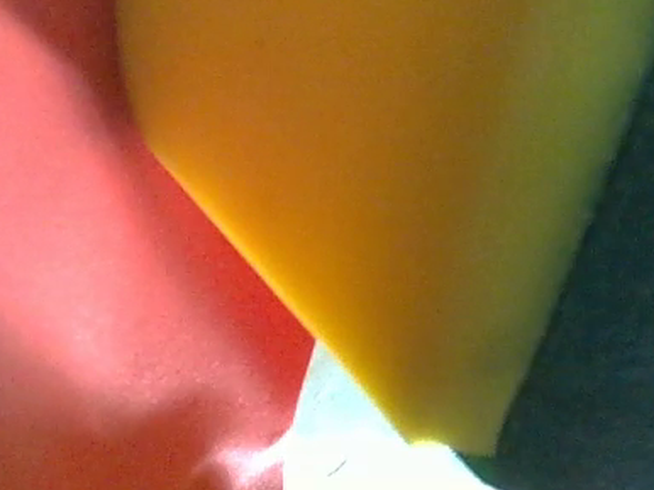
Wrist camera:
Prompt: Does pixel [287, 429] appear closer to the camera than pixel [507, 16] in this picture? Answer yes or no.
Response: no

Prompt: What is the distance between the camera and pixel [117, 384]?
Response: 6.1 cm

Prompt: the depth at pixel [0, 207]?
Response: 4.9 cm

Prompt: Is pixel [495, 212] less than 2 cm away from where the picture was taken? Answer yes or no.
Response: no

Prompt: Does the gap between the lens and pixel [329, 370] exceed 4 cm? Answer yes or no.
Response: yes

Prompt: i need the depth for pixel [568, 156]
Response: 3.0 cm

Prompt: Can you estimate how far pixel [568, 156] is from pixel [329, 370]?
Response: 6.6 cm

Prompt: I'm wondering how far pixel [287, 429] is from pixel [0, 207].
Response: 5.0 cm

